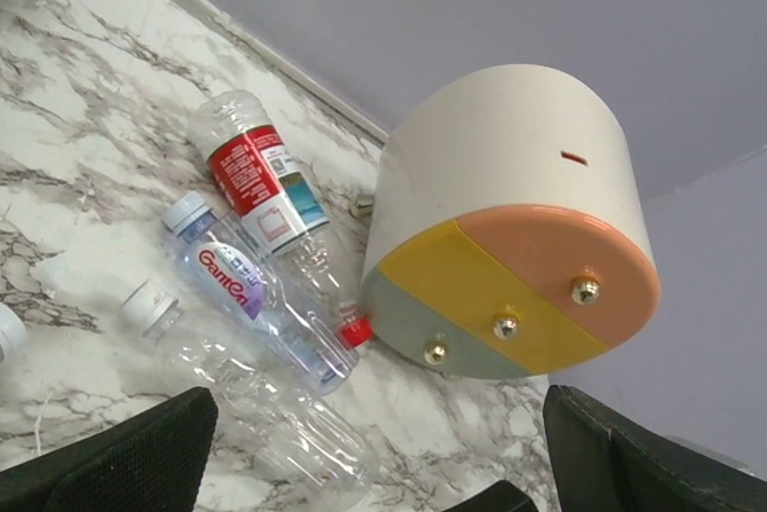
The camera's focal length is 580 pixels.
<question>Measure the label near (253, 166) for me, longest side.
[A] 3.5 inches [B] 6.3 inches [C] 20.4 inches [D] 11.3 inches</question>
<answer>A</answer>
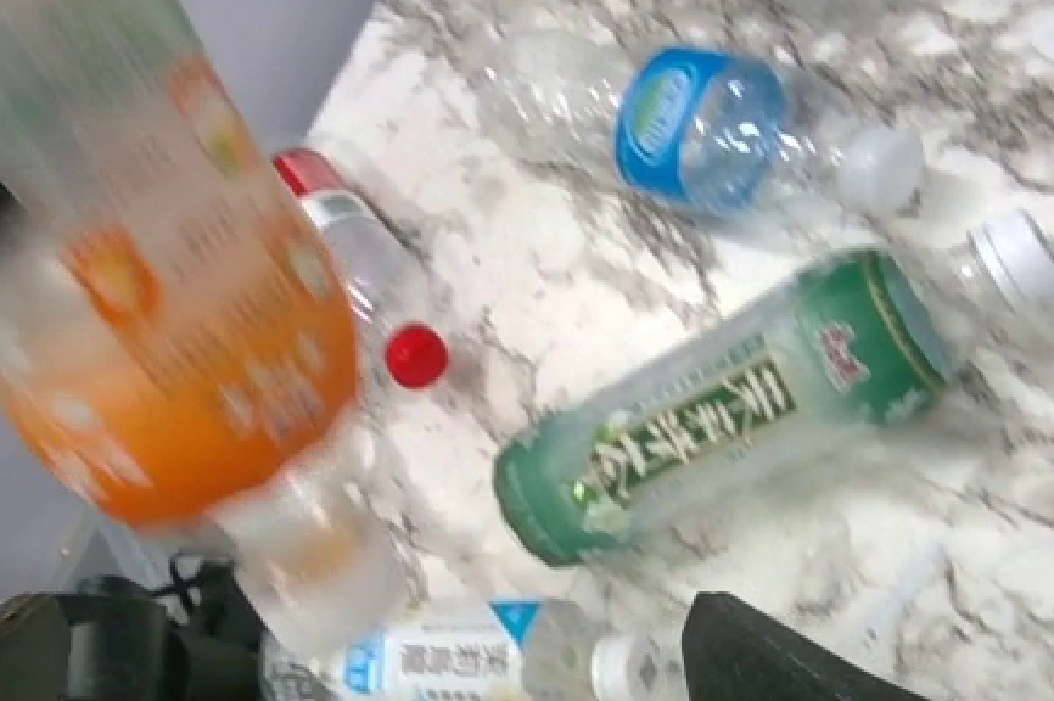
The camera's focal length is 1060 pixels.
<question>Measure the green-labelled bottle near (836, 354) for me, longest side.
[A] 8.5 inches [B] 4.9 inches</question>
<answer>A</answer>
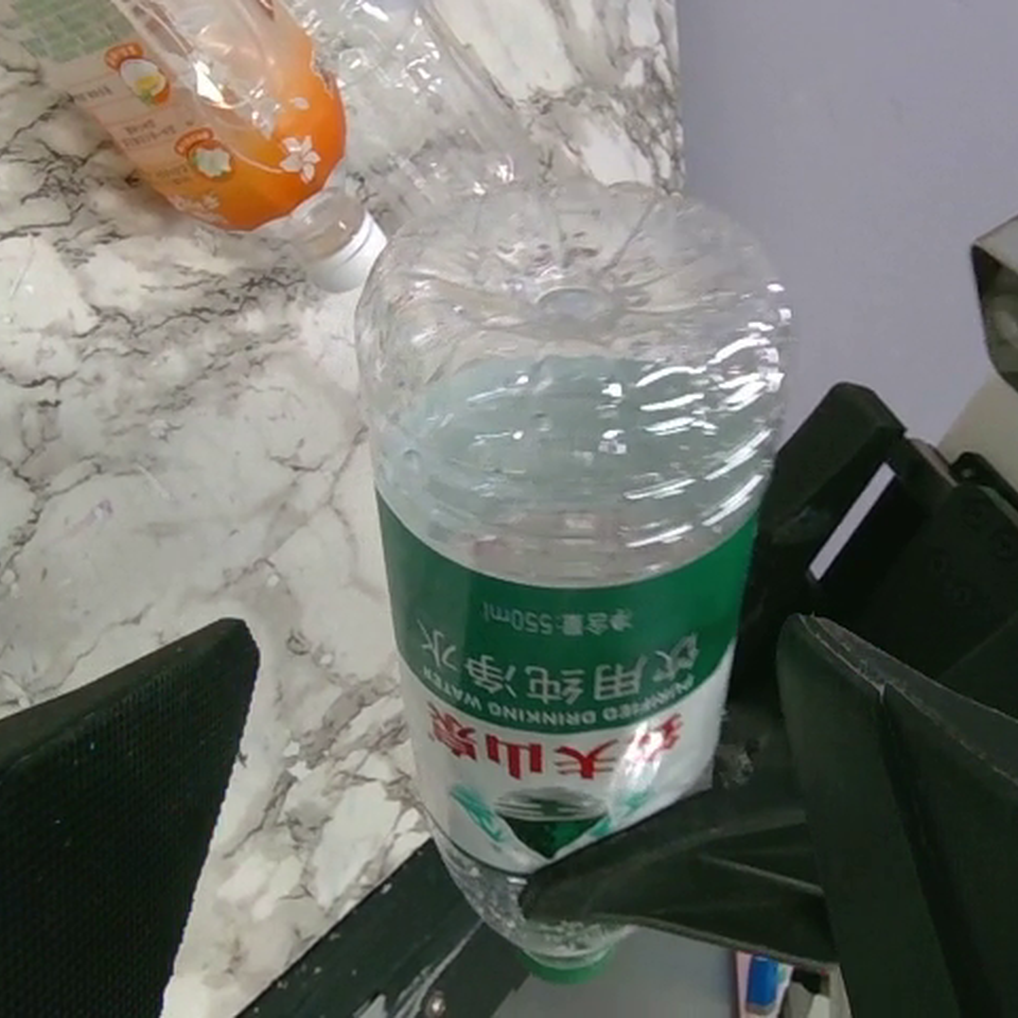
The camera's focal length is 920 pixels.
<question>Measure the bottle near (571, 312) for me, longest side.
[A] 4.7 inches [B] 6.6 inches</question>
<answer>A</answer>
